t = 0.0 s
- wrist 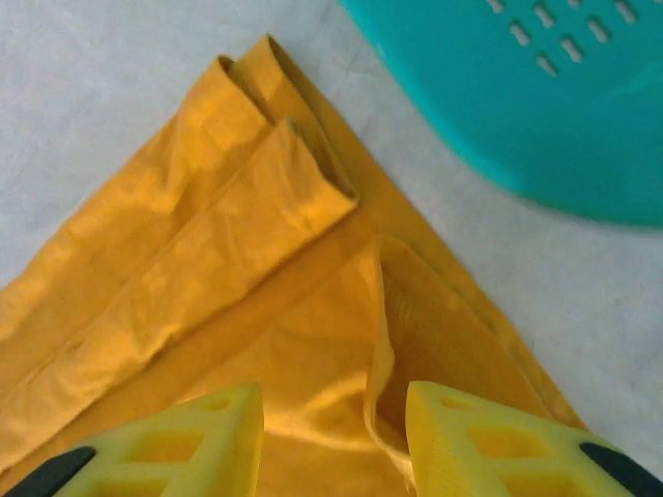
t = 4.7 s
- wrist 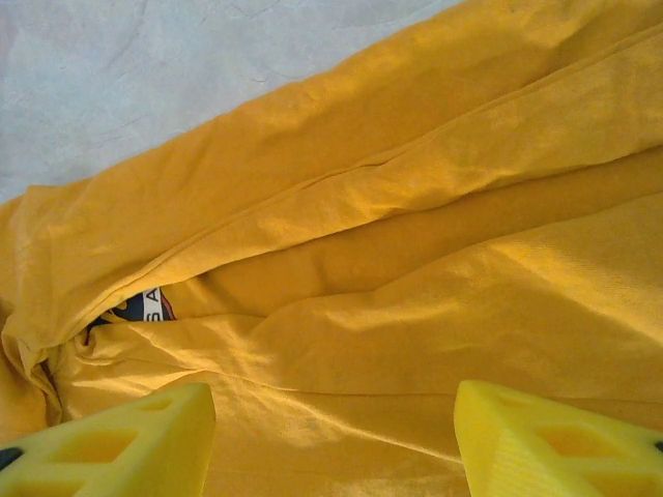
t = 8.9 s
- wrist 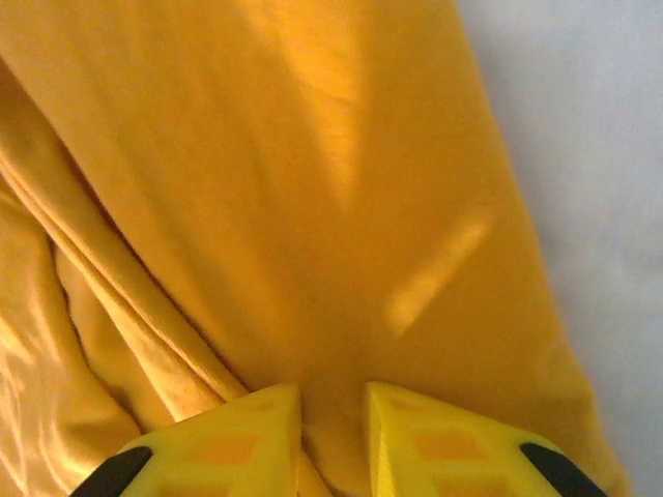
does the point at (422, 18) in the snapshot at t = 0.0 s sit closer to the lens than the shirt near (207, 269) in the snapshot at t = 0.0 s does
yes
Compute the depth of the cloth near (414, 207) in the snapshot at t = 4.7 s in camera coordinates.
The distance between the camera and the cloth near (414, 207) in the snapshot at t = 4.7 s comes out to 185 millimetres.
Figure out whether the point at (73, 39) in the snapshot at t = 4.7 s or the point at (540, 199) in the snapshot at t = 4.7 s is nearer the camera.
Between the point at (73, 39) in the snapshot at t = 4.7 s and the point at (540, 199) in the snapshot at t = 4.7 s, the nearer to the camera turns out to be the point at (540, 199) in the snapshot at t = 4.7 s.
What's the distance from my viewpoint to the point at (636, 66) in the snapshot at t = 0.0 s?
The camera is separated from the point at (636, 66) in the snapshot at t = 0.0 s by 127 millimetres.
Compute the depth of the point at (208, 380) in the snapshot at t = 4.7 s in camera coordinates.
Seen from the camera, the point at (208, 380) in the snapshot at t = 4.7 s lies at a depth of 235 millimetres.
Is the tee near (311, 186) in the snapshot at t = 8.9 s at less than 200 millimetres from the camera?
yes
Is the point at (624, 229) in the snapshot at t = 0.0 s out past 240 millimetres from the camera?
no
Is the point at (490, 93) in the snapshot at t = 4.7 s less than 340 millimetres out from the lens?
yes
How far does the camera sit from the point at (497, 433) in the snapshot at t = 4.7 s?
The estimated depth of the point at (497, 433) in the snapshot at t = 4.7 s from the camera is 70 millimetres.
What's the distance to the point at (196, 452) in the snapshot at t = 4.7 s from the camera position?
In camera coordinates, the point at (196, 452) in the snapshot at t = 4.7 s has a depth of 82 millimetres.
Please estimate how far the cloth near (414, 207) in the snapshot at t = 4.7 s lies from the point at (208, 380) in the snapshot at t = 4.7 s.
The estimated distance from the point at (208, 380) in the snapshot at t = 4.7 s to the cloth near (414, 207) in the snapshot at t = 4.7 s is 153 millimetres.
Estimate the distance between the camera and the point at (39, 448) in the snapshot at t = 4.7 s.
The point at (39, 448) in the snapshot at t = 4.7 s sits 64 millimetres from the camera.
